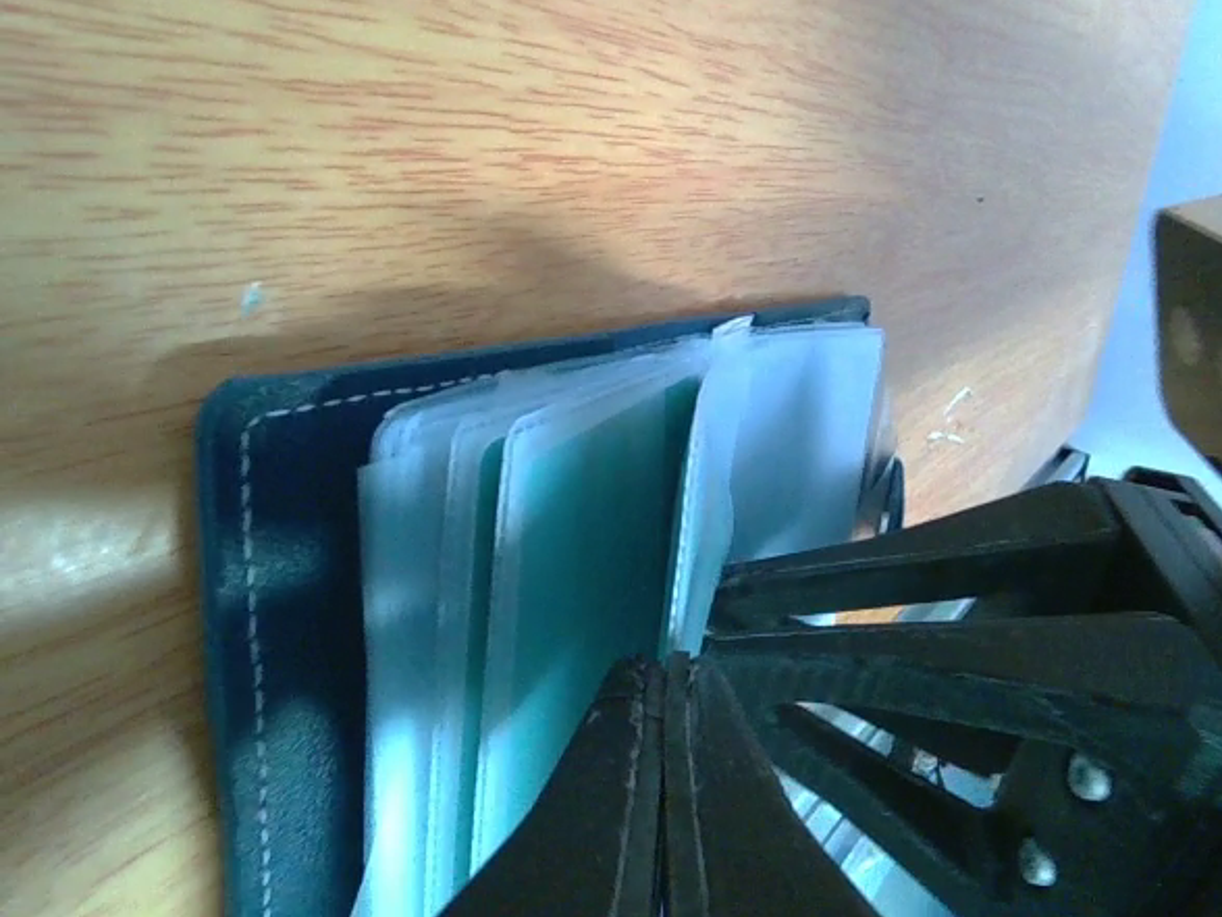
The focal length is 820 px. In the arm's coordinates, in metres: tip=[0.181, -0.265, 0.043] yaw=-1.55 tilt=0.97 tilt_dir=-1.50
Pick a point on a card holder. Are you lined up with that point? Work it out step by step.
Card holder: pixel (283, 439)
Going straight down, the gripper lands at: (509, 623)
Gap right in the image ~ -0.021 m
Gap up in the image ~ 0.033 m
Image right, in the arm's axes = (cos(yaw), sin(yaw)) = (cos(-1.55), sin(-1.55)) = (0.021, -1.000)
Image up, in the arm's axes = (-sin(yaw), cos(yaw)) = (1.000, 0.021)
Move = gap right * image right + gap up * image up = -0.021 * (0.021, -1.000) + 0.033 * (1.000, 0.021) = (0.033, 0.022) m
Target = tip + move = (0.181, -0.265) + (0.033, 0.022) = (0.214, -0.243) m
Distance to move = sqrt(0.033**2 + 0.022**2) = 0.040 m
Lined up (within 0.02 m)? 0.040 >= 0.02, so no
